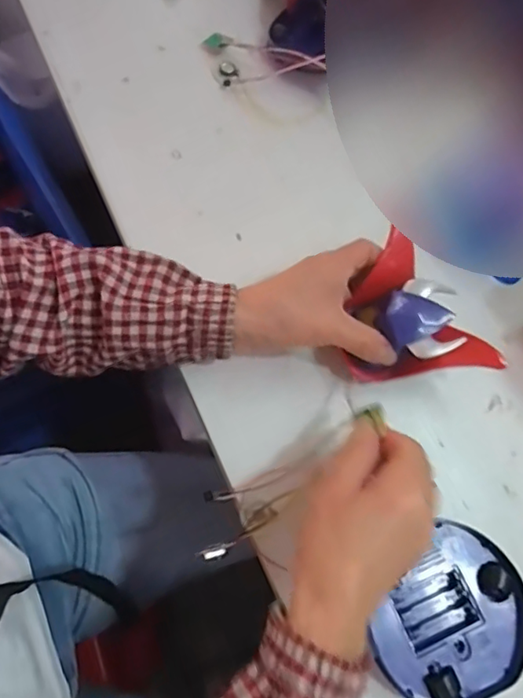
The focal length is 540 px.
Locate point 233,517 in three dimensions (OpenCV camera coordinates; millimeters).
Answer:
(-30, 174, 586)

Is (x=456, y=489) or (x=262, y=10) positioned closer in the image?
(x=456, y=489)

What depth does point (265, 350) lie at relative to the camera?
0.406 m

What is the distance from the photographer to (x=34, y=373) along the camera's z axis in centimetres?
72.2

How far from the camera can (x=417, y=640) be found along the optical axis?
1.278 feet

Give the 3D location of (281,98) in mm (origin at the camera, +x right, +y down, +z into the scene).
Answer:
(19, -238, 493)

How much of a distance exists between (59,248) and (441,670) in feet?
1.214

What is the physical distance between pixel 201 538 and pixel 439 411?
0.283 metres

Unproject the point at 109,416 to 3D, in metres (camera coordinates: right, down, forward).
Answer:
(-0.247, 0.107, 0.885)

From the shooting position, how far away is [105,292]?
0.344 meters

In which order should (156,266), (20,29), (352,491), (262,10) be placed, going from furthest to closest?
(20,29) > (262,10) > (156,266) > (352,491)

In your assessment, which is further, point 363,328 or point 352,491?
point 363,328

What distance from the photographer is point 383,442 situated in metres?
0.354

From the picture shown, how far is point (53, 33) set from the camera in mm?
495

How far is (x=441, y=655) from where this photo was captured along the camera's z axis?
0.381 meters

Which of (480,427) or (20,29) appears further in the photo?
(20,29)

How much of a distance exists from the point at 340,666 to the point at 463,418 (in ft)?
0.755

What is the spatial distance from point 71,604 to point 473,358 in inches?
16.28

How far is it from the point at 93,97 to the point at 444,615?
52.0cm

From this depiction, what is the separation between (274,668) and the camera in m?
0.289

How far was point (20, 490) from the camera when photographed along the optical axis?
0.515m

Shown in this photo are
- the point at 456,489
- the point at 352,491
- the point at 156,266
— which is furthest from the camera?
the point at 456,489

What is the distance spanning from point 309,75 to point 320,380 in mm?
287
